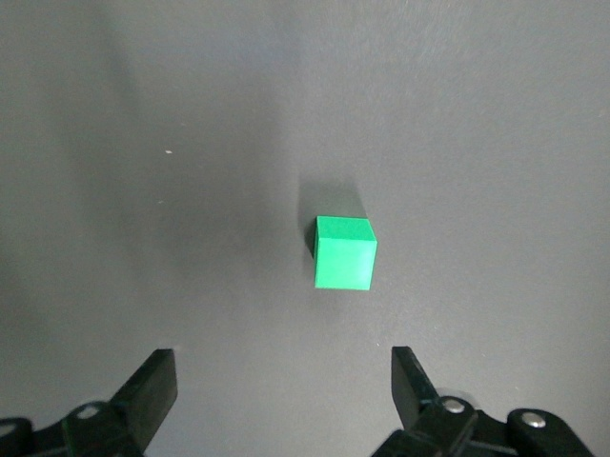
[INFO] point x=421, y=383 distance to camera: 12.0 centimeters
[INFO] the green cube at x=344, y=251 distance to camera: 21.9 centimeters
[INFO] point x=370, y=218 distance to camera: 24.6 centimeters
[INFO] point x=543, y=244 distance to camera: 25.6 centimeters
